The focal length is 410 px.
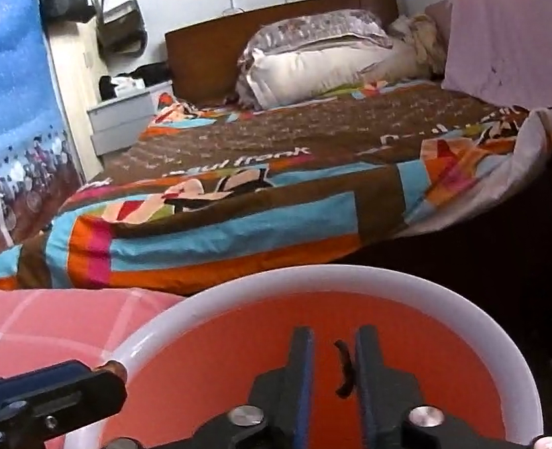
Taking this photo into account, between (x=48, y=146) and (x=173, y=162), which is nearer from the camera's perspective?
(x=173, y=162)

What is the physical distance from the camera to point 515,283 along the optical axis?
596 millimetres

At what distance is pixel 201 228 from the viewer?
0.62 meters

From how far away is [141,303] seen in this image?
368mm

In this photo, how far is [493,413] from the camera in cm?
18.3

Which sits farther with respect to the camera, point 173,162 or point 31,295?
point 173,162

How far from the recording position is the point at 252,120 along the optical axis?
1637 millimetres

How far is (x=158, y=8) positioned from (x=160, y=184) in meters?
1.90

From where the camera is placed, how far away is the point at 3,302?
330 mm

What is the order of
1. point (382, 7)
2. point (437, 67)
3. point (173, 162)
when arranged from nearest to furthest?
point (173, 162) < point (437, 67) < point (382, 7)

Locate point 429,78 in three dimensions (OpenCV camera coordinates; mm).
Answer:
(743, -732, 1834)

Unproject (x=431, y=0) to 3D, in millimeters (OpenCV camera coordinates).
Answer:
(769, -1170, 1770)

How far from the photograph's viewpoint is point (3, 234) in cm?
121.4

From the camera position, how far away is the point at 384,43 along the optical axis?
5.920 feet

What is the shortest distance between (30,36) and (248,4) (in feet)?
4.38

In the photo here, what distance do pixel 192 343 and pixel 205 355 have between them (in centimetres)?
1.6

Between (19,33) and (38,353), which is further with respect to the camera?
(19,33)

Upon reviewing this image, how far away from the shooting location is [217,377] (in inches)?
12.62

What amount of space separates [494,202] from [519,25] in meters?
0.90

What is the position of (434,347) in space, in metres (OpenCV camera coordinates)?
(0.107, 0.085, 0.257)

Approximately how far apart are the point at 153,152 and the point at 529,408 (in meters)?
1.47

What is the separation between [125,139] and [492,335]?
86.48 inches

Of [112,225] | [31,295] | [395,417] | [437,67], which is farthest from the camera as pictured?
[437,67]
